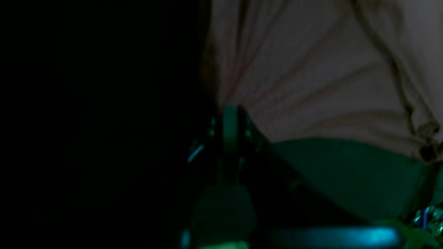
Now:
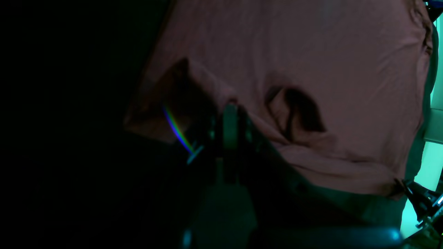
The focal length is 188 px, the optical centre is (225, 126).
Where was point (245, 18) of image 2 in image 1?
out of view
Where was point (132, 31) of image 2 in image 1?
out of view
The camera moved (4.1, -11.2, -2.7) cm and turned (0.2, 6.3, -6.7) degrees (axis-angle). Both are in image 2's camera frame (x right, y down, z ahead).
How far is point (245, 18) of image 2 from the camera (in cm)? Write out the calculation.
Same point in image 1: out of view, so can't triangulate
Depth ~ 16.4 cm
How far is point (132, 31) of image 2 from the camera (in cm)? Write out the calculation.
Same point in image 1: out of view, so can't triangulate
Depth ~ 12.1 cm
